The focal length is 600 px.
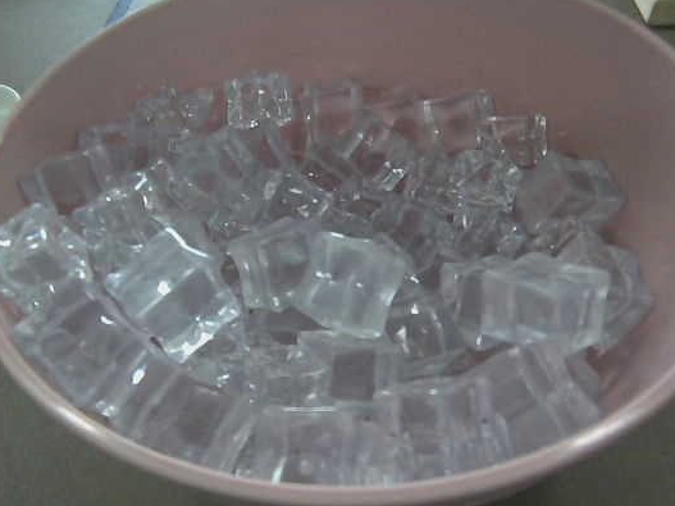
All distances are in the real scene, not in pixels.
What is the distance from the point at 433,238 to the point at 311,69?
9.1cm

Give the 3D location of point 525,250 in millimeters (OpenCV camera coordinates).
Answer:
(63, -1, 202)

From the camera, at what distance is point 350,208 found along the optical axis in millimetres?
213

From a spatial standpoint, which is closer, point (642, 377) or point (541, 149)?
point (642, 377)

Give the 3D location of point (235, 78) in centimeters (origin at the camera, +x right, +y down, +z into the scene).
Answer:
(-4.0, -6.8, 23.4)

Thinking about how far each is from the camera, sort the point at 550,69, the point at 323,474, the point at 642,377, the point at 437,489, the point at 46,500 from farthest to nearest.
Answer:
the point at 550,69 → the point at 46,500 → the point at 642,377 → the point at 323,474 → the point at 437,489

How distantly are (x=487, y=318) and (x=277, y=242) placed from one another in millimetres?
62

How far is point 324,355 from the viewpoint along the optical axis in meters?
0.152

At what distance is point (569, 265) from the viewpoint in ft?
0.535

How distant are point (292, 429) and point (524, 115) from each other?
0.503 feet

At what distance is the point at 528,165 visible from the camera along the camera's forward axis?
0.215m

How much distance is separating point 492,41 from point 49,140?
16.0 cm

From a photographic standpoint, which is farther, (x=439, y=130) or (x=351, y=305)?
(x=439, y=130)

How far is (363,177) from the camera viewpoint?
0.740 feet

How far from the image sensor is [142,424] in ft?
0.410

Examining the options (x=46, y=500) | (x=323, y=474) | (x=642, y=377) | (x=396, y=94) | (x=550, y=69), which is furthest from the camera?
(x=396, y=94)

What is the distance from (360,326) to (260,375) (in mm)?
32

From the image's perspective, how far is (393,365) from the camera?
0.155 m

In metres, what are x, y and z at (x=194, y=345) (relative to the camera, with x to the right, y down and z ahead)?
(-0.035, 0.023, 0.144)

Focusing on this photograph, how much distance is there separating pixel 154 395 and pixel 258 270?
5.0 centimetres

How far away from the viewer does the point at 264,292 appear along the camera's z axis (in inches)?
6.56

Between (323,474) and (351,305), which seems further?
(351,305)

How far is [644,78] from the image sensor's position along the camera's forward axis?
187 mm
